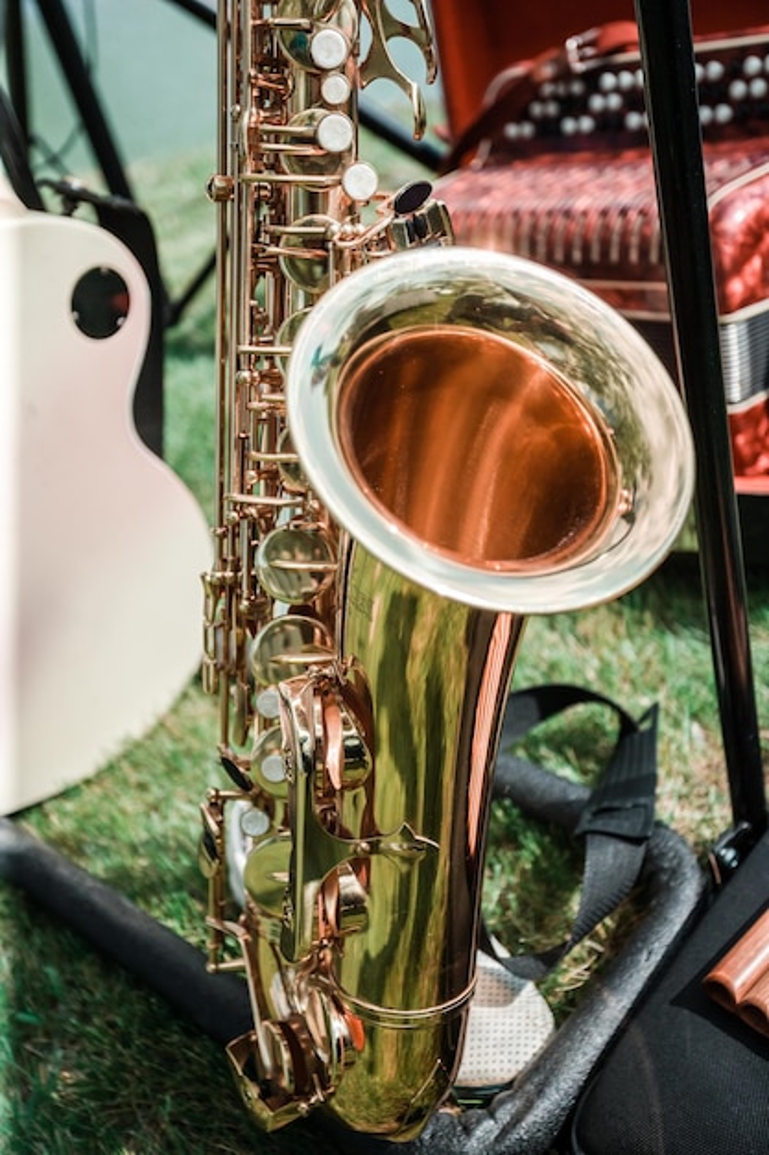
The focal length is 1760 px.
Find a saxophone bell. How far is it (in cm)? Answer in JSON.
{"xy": [430, 633], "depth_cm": 59.9}
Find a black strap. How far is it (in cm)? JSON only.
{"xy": [600, 814], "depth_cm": 79.0}
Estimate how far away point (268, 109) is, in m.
0.681
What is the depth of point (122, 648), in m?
0.937
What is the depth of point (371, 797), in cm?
61.4
